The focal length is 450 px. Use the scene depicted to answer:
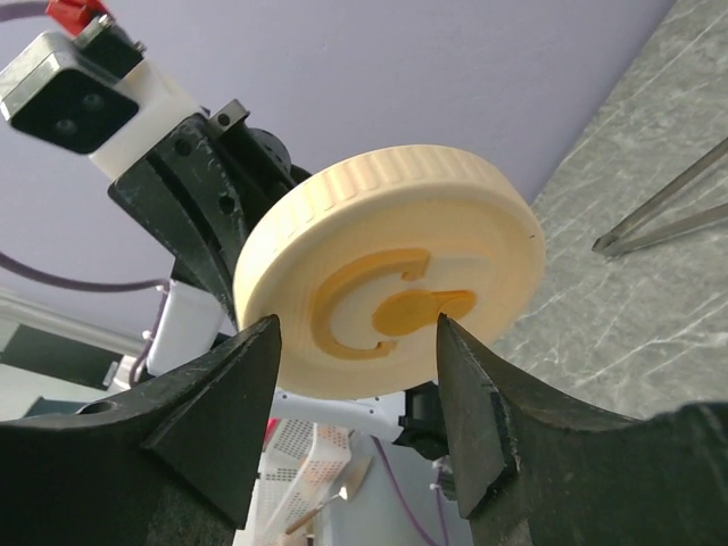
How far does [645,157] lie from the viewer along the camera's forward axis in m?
0.578

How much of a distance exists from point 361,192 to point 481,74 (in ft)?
2.132

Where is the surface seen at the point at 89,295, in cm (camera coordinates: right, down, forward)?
(-48.3, 4.2, 75.6)

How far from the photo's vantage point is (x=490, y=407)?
0.258 ft

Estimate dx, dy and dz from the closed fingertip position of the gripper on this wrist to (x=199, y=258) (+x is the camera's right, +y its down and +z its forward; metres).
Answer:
(-0.073, -0.024, 0.054)

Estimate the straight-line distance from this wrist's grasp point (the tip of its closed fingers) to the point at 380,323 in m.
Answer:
0.016

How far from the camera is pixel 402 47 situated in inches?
25.80

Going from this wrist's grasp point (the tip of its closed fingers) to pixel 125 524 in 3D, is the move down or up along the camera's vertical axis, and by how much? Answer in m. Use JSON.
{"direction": "down", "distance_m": 0.018}

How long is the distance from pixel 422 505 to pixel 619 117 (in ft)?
2.172

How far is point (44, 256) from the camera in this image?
0.723 meters

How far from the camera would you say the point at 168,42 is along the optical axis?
2.050ft

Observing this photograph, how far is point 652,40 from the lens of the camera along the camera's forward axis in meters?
0.654

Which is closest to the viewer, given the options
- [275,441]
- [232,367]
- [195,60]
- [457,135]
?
[232,367]

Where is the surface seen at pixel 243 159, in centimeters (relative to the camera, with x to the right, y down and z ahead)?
(-6.7, -5.7, 23.2)

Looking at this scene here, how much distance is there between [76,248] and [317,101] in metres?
0.458

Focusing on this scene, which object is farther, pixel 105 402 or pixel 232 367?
pixel 232 367

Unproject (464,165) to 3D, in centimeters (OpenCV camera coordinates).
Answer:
(2.8, -3.2, 13.5)

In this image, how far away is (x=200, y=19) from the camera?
2.019ft

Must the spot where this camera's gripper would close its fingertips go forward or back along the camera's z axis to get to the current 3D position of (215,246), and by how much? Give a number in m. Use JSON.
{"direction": "forward", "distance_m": 0.056}

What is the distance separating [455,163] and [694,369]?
0.426m

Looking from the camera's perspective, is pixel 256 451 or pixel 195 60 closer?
pixel 256 451

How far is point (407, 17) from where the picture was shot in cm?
63.9

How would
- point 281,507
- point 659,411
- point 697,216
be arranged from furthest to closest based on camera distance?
point 281,507 → point 697,216 → point 659,411

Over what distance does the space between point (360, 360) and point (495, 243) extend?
0.228ft

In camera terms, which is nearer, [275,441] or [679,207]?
[679,207]

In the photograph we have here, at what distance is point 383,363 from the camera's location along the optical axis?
0.184m

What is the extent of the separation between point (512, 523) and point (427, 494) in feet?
2.330
